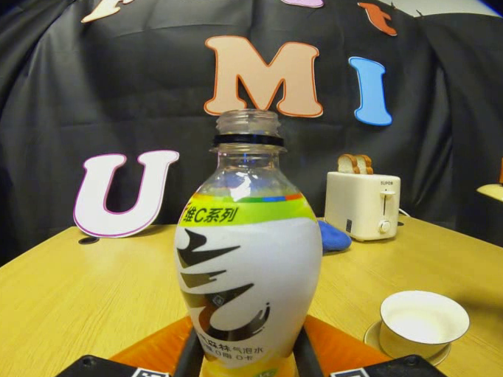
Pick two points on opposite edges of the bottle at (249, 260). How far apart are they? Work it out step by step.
Actual span ≈ 5.4 cm
Endpoints: (176, 260), (320, 260)
Span in the image = 320 - 176 = 144 px
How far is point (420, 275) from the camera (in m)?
0.319
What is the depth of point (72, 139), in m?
0.528
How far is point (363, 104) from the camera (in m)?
0.610
